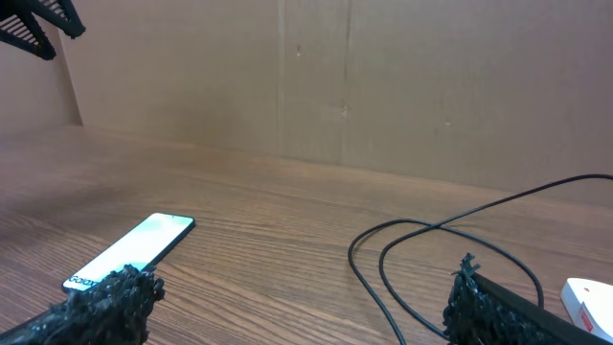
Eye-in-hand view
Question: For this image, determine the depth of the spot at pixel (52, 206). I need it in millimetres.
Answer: approximately 513 millimetres

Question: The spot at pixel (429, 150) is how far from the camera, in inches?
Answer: approximately 23.3 inches

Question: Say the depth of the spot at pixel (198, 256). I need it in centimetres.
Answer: approximately 39.9 centimetres

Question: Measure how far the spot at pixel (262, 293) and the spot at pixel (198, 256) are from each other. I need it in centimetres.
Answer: approximately 11.0 centimetres

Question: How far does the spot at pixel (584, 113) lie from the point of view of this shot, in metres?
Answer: approximately 0.483 metres

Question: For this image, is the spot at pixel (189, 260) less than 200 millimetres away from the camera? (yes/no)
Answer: no

